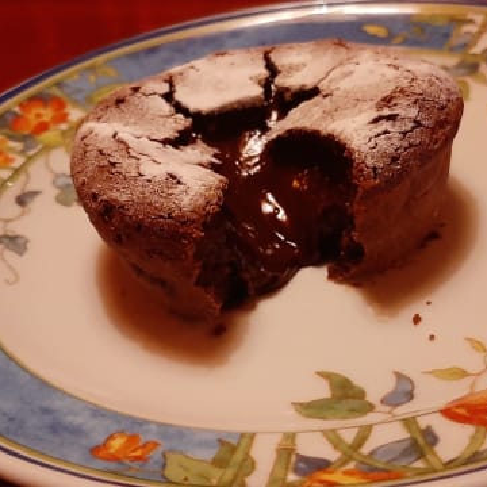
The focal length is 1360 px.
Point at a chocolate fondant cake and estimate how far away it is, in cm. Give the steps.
Position in the image: (267, 168)
Opposite edges: (83, 203), (456, 130)
Size in the image = √((456 - 83)² + (203 - 130)²) = 380 px
Actual size ≈ 7.8 cm
Distance = focal length × actual size / size in the image = 1360 × 7.8 / 380 = 27.9 cm
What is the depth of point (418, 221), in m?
0.279
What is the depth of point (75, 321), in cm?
27.7
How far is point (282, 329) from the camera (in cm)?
27.0
